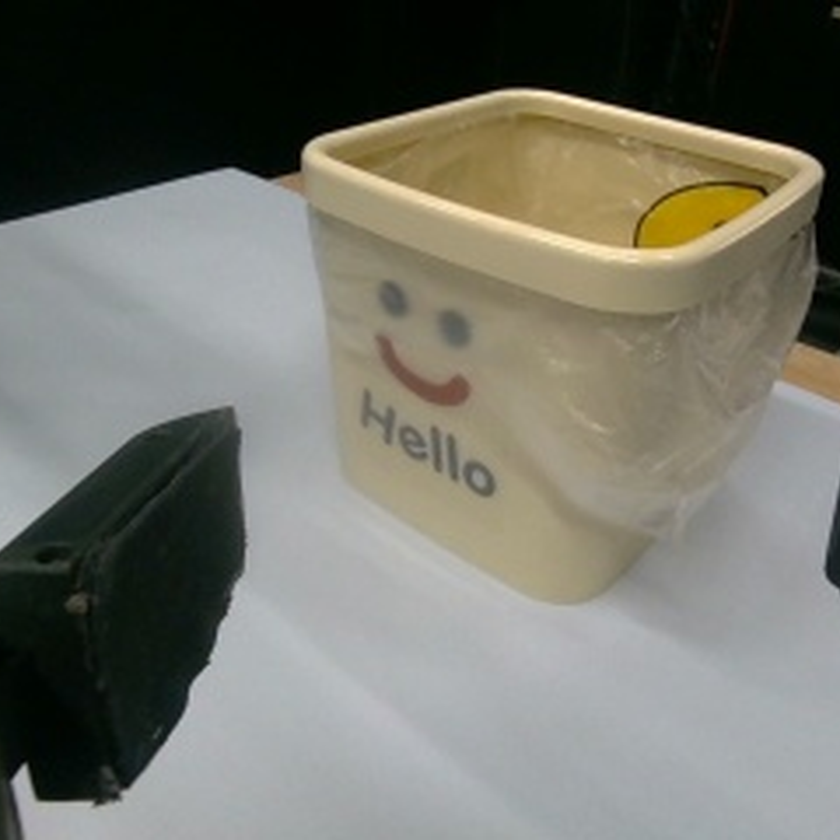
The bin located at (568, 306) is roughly 0.164 m across.
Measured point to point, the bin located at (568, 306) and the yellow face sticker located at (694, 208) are 0.145 m apart.
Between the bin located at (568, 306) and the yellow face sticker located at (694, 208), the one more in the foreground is the bin.
